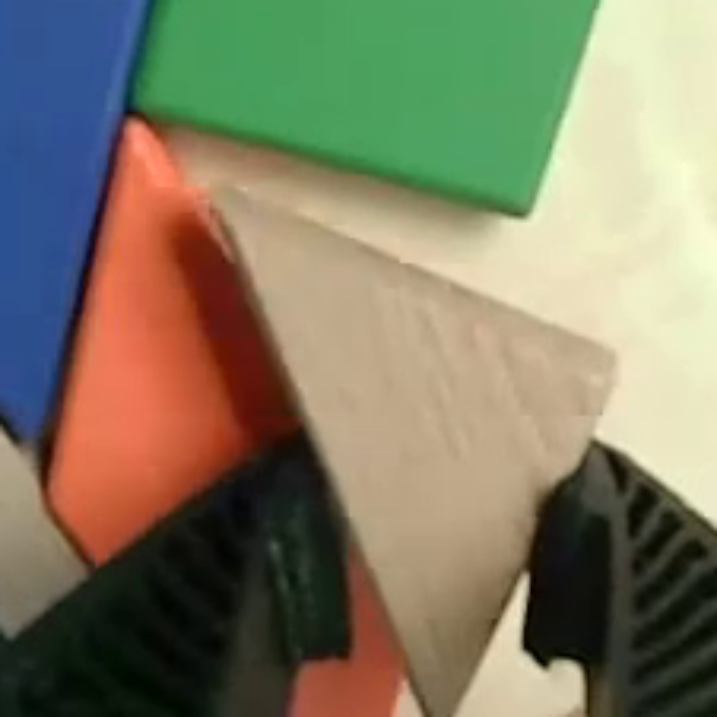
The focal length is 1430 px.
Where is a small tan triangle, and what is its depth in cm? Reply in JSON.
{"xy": [445, 404], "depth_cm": 11.2}
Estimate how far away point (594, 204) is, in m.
0.13
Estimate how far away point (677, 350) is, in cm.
13.6
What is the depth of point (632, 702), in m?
0.09
